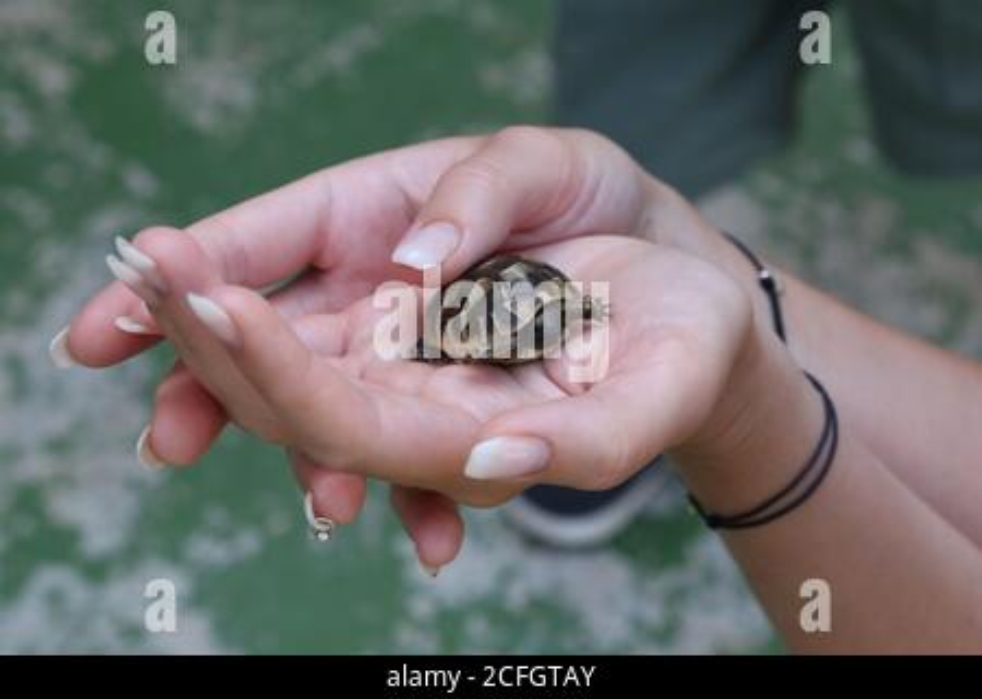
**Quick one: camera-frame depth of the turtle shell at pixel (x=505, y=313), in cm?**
53.4

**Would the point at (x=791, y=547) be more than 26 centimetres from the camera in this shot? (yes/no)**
yes

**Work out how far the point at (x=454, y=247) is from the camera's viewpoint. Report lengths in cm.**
51.3

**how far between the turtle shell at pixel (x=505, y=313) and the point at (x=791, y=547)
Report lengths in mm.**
107

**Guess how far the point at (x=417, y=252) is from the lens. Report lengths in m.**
0.509

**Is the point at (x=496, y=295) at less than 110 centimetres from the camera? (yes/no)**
yes

